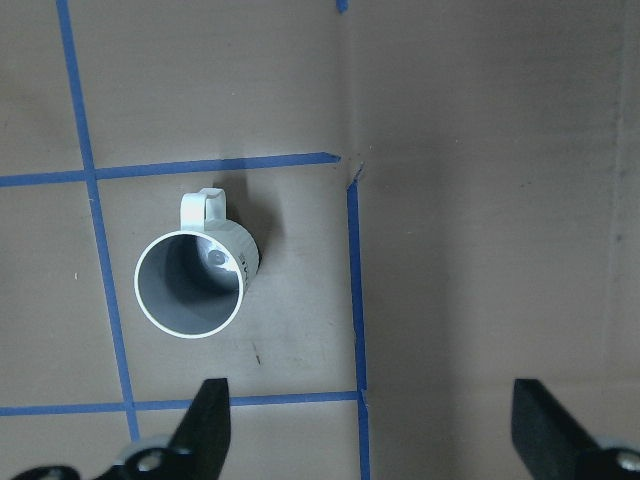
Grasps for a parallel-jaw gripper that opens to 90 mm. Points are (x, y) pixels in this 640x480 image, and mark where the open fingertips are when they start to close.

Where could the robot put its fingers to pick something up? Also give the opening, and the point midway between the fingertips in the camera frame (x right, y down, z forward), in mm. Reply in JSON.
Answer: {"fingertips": [[157, 233], [253, 295]], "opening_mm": 90, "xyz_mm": [-98, 21, 374]}

